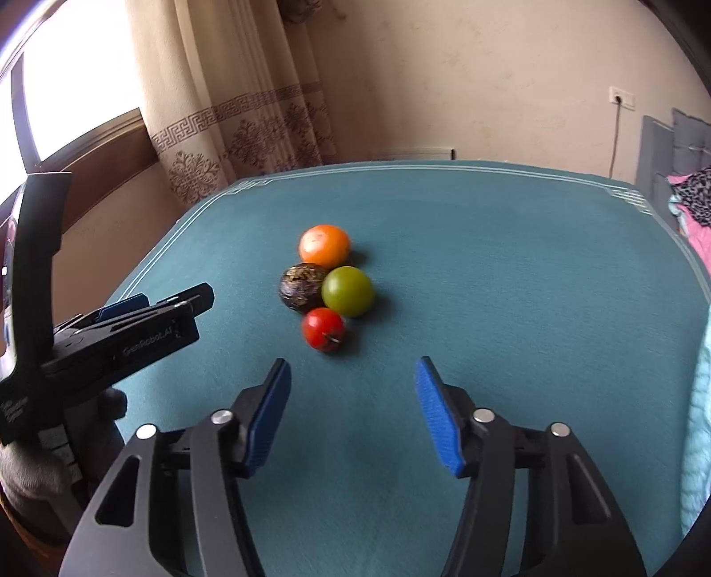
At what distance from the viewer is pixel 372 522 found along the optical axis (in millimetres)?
97

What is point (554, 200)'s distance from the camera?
0.810 ft

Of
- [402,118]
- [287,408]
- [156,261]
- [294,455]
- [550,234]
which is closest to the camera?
[294,455]

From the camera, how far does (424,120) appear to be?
1061 mm

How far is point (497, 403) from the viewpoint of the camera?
0.126 metres

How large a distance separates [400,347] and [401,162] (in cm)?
32.6

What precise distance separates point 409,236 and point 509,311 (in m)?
0.114

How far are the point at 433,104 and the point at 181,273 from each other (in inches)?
48.80

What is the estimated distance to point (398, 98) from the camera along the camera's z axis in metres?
1.013

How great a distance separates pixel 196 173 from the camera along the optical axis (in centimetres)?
50.3

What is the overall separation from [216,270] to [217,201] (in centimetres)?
21.5

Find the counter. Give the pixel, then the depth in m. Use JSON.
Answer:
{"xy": [489, 248], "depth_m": 0.212}

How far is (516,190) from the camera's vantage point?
27.3cm

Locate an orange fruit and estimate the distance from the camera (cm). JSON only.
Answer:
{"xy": [324, 245], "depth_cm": 20.8}

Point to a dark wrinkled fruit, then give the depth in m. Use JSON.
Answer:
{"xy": [301, 287], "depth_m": 0.192}

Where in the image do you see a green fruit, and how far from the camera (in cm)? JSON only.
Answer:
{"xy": [347, 290], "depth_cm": 17.2}

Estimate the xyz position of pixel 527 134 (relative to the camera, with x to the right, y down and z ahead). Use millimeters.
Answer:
(814, -744, 923)

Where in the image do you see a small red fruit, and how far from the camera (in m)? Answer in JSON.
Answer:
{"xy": [324, 329], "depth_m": 0.163}

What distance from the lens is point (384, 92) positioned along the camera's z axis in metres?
1.007

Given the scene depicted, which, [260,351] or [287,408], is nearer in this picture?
[287,408]

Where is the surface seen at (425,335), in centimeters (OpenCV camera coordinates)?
(4.6, 2.7, 16.8)
